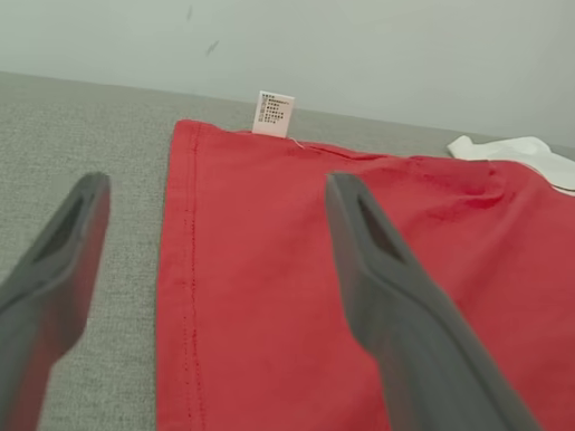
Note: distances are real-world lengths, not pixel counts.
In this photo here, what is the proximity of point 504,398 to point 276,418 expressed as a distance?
16.0 cm

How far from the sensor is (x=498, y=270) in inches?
13.25

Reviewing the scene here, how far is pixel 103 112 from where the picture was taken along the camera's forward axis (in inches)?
14.65

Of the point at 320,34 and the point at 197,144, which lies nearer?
the point at 197,144

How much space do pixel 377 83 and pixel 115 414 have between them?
51.1 centimetres

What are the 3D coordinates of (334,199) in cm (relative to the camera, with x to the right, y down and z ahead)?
(0.8, -0.3, 10.1)

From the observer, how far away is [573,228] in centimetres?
39.4

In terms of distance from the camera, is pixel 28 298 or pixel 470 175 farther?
pixel 470 175

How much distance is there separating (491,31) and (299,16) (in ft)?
0.740

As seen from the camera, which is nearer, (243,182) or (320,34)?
(243,182)

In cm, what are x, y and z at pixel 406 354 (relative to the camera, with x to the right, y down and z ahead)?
(1.5, 1.8, 7.4)

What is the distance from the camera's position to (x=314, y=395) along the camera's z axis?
0.743 feet

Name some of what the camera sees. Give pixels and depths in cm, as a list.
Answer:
- red cloth (502, 326): 29.8 cm

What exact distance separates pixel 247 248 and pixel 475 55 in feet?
1.537

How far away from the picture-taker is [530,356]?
284mm

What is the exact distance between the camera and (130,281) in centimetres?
24.9

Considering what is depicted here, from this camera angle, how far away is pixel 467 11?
601 millimetres

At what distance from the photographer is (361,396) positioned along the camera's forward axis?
8.95 inches
